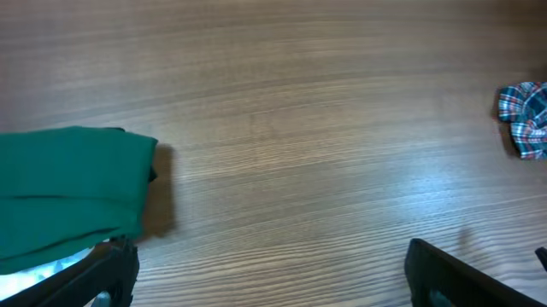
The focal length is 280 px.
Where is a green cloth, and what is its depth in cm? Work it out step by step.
Pixel: (74, 169)
Edges: (78, 127), (78, 251)
Apparent size = 251 − 127 = 124 px
Physical size ≈ 16.0 cm
Distance from the camera = focal length × physical size ÷ apparent size = 280 × 16.0 ÷ 124 = 36.1 cm
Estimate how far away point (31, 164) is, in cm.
32.4
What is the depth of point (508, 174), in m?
0.519
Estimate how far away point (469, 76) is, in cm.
56.8
